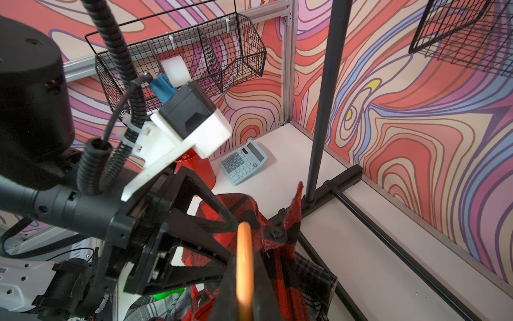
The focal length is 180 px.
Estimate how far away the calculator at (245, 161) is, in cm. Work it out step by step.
Physical size ~ 14.7 cm
Edge pixels: (227, 176), (261, 149)
Size in pixels = sqrt((261 - 227)**2 + (176 - 149)**2) = 43 px
Depth = focal length * physical size / size in pixels = 180 * 14.7 / 43 = 61.5 cm
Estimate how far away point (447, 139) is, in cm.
37.3
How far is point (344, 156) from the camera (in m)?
0.629
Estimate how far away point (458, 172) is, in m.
0.375
